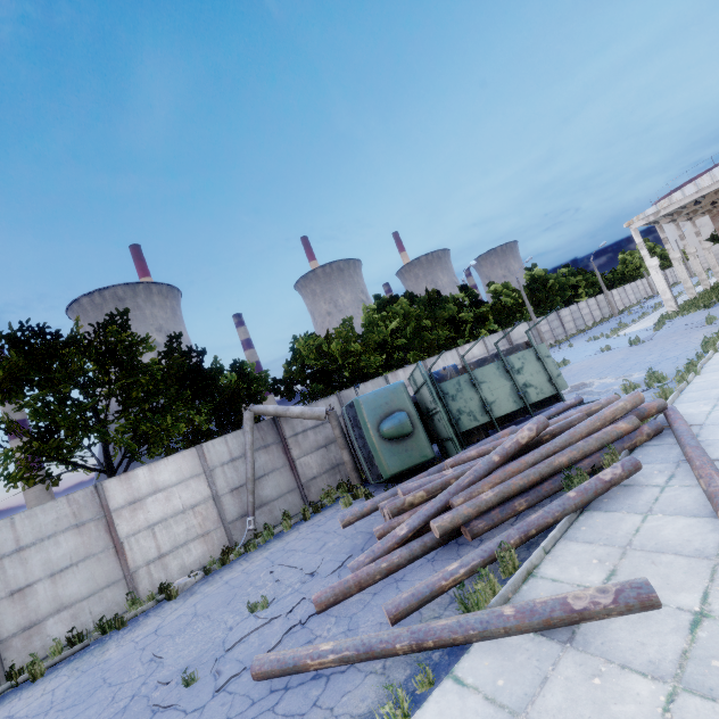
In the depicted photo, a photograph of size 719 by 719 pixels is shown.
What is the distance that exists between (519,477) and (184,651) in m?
7.44

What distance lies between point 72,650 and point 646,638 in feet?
39.6

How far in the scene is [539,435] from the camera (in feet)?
29.2

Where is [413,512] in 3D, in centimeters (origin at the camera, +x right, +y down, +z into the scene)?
(118, 337, 797)

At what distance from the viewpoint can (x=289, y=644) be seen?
19.9 feet

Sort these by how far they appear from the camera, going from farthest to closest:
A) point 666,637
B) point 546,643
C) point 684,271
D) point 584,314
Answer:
point 584,314, point 684,271, point 546,643, point 666,637

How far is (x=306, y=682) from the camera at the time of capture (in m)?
5.08

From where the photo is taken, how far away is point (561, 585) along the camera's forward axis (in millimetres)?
5065

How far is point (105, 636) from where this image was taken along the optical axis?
9267mm

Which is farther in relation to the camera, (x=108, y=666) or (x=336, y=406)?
(x=336, y=406)

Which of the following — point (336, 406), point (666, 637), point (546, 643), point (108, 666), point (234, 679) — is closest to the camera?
point (666, 637)

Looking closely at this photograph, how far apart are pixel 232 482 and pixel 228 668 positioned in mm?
7193

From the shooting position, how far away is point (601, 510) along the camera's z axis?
648 cm

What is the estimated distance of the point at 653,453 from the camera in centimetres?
783

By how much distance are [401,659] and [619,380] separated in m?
14.9

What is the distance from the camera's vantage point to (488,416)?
13.9 m

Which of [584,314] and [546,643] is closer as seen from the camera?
[546,643]

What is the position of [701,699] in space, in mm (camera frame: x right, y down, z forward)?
(2954, 2940, 3143)

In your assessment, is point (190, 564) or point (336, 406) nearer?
point (190, 564)

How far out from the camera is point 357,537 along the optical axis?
30.8 ft

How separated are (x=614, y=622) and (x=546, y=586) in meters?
1.03

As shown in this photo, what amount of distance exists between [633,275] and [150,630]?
287 ft

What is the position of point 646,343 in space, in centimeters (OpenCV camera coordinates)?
(1689, -94, 2147)
